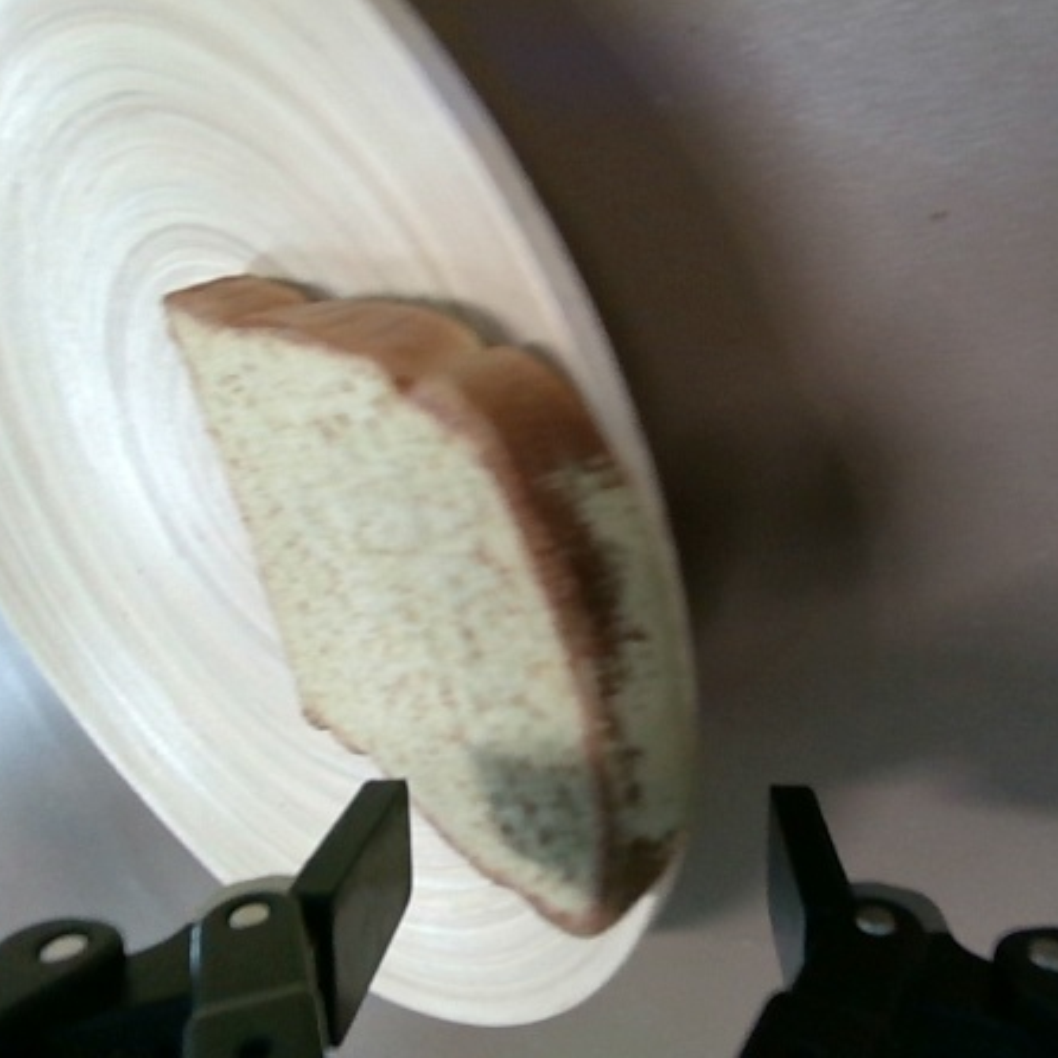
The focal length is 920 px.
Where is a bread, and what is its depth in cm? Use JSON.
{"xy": [466, 570], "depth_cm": 13.8}
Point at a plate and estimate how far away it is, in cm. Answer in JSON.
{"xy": [138, 110], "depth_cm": 18.9}
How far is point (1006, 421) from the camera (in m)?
0.136
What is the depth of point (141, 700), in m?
0.293
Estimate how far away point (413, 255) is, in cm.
15.6
